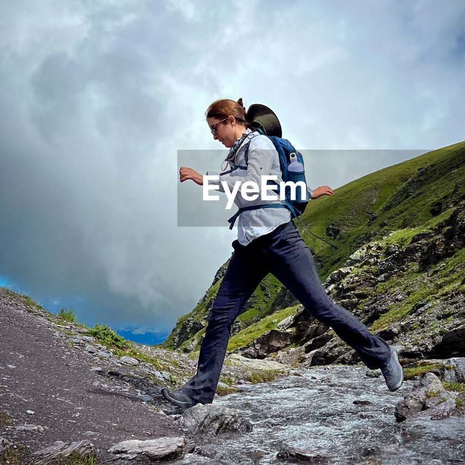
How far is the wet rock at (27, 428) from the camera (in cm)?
382.2
